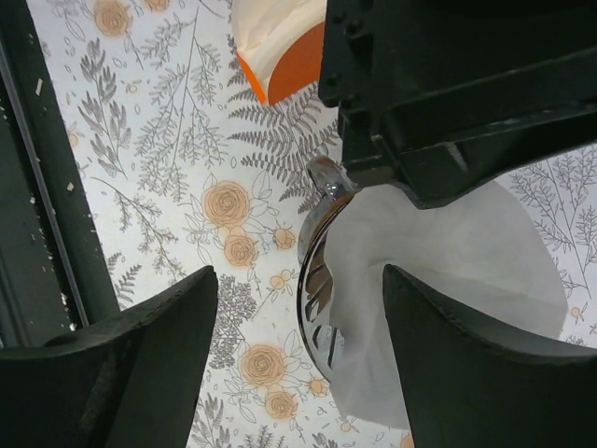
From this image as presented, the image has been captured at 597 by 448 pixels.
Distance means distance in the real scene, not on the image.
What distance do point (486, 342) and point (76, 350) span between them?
7.7 cm

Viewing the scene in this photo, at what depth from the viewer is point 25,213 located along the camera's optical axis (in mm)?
306

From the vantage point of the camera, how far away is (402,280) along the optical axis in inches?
4.82

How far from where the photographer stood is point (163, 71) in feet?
0.977

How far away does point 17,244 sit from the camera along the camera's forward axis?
1.009 feet

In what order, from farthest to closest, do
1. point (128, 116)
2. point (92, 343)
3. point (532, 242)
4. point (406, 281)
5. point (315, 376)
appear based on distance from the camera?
point (315, 376) > point (128, 116) > point (532, 242) > point (406, 281) > point (92, 343)

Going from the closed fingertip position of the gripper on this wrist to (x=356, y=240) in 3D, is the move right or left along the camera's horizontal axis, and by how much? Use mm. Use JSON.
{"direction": "right", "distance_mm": 25}

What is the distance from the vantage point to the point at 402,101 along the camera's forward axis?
63 mm

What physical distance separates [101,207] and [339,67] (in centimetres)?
29.0

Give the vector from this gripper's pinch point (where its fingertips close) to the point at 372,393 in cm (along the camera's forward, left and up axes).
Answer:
(0.4, -3.1, -5.0)

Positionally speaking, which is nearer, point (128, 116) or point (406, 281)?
point (406, 281)

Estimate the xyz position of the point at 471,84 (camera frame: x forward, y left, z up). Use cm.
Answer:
(5.8, -2.7, 2.3)

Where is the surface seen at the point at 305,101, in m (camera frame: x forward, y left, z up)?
(0.304, -0.003, 0.106)

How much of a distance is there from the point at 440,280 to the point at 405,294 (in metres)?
0.056

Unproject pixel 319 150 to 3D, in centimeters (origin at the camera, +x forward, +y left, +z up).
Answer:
(30.9, -1.5, 6.5)

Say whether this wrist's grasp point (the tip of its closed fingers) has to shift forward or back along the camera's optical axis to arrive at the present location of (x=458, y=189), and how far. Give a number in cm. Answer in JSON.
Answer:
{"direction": "back", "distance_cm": 2.1}

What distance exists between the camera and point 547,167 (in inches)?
12.48

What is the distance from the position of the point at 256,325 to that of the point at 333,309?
0.592 feet

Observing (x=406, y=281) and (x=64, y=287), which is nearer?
(x=406, y=281)

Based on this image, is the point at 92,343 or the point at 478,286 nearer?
the point at 92,343

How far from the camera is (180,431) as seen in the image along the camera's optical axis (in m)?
0.103

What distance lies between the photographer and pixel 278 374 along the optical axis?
0.329m

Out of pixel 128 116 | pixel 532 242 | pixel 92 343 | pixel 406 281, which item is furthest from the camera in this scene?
pixel 128 116

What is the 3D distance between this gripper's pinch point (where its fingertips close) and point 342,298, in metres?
0.025

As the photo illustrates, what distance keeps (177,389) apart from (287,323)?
0.228 m

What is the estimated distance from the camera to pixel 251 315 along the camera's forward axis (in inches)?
12.70
